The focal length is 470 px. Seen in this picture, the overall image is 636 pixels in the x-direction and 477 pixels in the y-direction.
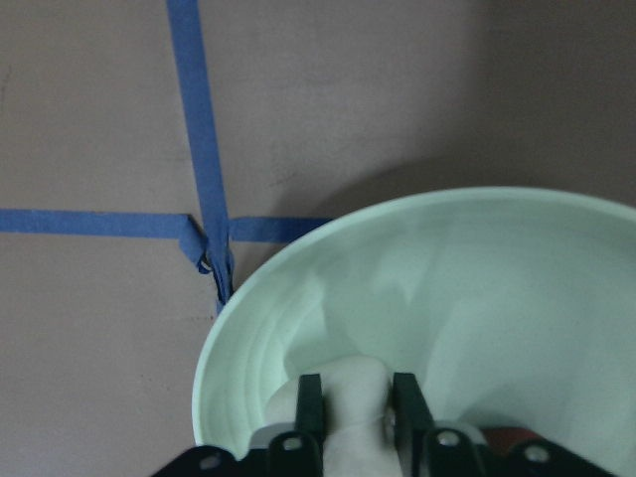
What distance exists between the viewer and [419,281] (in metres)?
0.16

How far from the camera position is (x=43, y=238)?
19.4cm

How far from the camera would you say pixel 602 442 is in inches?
6.99

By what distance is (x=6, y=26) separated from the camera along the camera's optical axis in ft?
0.52

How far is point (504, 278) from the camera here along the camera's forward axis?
0.520ft

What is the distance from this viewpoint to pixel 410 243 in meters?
0.16

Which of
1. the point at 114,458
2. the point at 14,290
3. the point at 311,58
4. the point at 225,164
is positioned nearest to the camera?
the point at 311,58

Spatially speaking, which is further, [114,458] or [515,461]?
[114,458]

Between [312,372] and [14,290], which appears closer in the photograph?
[312,372]

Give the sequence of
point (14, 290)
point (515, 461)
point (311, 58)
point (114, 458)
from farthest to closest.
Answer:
point (114, 458), point (14, 290), point (311, 58), point (515, 461)

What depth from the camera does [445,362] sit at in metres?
0.18

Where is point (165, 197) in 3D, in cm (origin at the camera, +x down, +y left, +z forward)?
(-1.6, 6.2, 17.8)

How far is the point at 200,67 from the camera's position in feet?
0.51

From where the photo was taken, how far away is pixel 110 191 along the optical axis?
18.0 centimetres

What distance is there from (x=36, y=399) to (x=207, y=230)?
0.482ft

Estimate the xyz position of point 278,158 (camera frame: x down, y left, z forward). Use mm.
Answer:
(-28, 17, 164)

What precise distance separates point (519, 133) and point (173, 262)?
0.452ft

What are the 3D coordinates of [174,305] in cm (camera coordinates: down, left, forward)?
(2.9, 6.5, 19.9)

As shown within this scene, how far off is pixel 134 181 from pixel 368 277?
0.313 feet

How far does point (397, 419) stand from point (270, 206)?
85 millimetres

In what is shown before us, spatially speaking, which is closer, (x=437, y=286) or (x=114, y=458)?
(x=437, y=286)

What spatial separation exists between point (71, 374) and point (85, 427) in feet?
0.12

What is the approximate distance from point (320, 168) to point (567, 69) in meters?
0.08
